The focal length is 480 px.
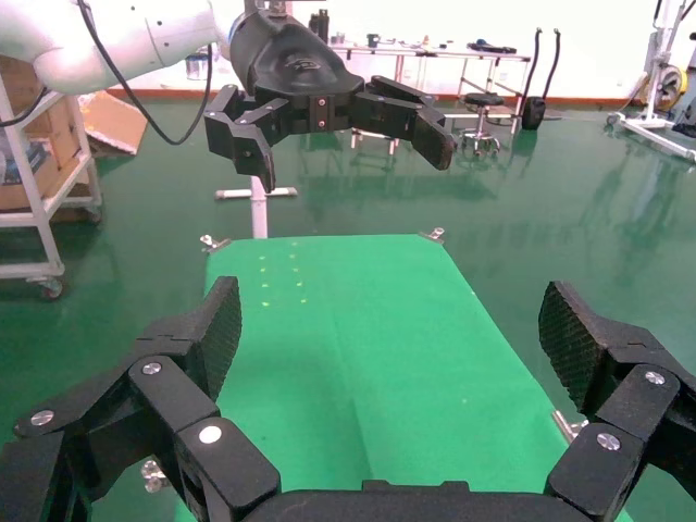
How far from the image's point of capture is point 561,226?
3.104 metres

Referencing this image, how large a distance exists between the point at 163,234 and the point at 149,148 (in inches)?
61.72

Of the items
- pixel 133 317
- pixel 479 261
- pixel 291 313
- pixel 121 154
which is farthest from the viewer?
pixel 121 154

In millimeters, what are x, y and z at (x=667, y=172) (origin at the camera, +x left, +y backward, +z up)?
(-2690, -3882, 748)

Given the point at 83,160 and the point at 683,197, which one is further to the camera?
the point at 683,197

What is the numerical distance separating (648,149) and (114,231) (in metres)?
4.539

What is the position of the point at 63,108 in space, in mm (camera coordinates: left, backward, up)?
(1358, -2305, 731)

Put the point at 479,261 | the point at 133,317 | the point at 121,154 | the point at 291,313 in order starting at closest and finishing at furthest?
the point at 291,313
the point at 133,317
the point at 479,261
the point at 121,154

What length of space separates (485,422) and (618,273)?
2.321 meters

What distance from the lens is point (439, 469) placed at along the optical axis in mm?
694

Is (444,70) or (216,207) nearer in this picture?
(216,207)

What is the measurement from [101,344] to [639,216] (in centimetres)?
336.5

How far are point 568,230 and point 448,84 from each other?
2344mm

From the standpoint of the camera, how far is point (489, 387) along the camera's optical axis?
82.9 centimetres

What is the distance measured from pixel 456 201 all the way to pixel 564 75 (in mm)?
2833

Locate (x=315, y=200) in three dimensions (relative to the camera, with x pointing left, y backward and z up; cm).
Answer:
(22.7, -341.9, 43.2)

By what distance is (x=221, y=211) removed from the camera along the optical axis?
2.932 m

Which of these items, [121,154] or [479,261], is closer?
[479,261]

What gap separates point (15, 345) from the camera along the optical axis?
1919mm

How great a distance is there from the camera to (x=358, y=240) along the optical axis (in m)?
1.292

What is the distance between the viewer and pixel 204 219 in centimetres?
285.6

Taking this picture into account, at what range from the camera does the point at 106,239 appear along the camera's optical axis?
2.635m

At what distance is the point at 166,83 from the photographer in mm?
4940
